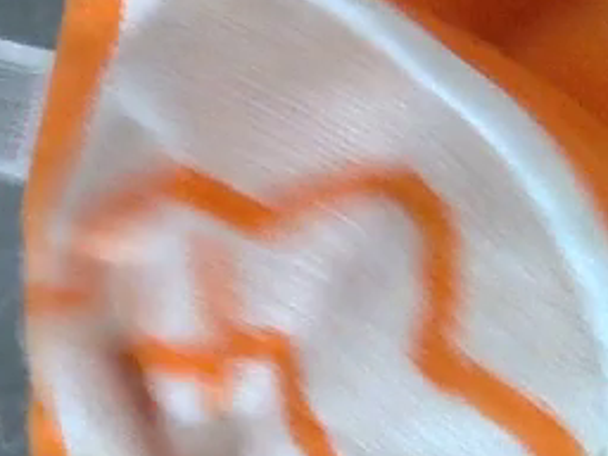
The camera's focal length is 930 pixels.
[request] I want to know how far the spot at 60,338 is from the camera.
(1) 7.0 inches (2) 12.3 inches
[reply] 1
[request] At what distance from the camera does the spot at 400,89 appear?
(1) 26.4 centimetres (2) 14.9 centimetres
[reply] 2
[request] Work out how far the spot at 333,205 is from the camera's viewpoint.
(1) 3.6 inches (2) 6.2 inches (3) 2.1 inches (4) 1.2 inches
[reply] 2
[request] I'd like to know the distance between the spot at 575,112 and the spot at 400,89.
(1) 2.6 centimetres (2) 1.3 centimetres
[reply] 1
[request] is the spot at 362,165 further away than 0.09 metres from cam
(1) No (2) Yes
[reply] 2
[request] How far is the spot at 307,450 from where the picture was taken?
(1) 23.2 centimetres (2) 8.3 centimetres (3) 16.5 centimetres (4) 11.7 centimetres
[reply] 3
